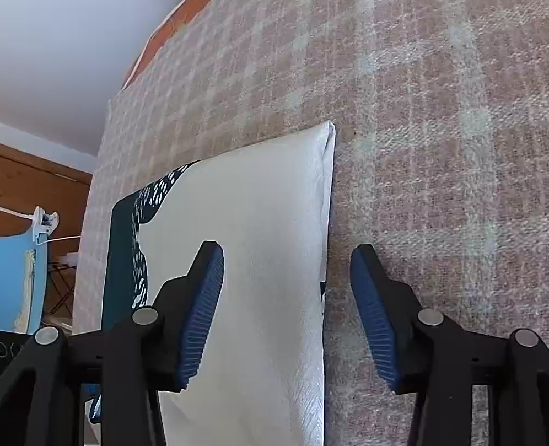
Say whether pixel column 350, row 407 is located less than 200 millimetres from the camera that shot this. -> Yes
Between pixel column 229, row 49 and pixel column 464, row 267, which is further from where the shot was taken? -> Pixel column 229, row 49
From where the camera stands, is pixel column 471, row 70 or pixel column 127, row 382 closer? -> Pixel column 127, row 382
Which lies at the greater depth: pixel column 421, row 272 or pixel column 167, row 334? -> Pixel column 421, row 272
